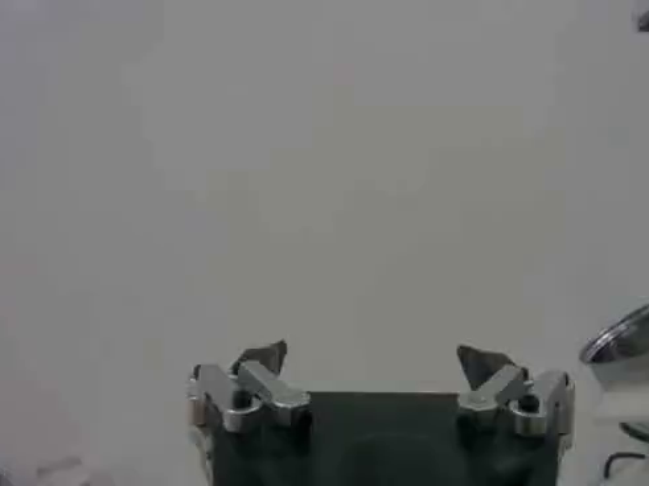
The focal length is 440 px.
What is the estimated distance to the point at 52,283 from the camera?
757mm

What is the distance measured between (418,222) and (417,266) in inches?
3.02

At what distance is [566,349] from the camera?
694 millimetres

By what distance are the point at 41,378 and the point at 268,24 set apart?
2.362 ft

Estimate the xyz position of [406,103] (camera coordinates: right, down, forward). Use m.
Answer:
(0.151, -0.254, 0.786)

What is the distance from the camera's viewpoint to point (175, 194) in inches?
30.05

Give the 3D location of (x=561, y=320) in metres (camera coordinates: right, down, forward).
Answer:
(0.399, 0.130, 0.707)

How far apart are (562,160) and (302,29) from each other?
1.759 feet

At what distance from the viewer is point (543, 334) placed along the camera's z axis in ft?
2.301

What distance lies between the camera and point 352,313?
72.1 cm

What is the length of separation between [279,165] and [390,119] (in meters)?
0.217

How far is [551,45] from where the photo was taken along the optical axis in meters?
0.814

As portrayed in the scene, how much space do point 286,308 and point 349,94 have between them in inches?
15.55

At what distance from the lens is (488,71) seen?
2.640 feet

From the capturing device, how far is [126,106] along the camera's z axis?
786 mm

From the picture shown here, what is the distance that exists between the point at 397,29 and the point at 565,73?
33.7cm

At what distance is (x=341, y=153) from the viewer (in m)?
0.769

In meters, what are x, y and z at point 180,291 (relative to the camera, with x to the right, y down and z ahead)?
(-0.239, 0.081, 0.743)
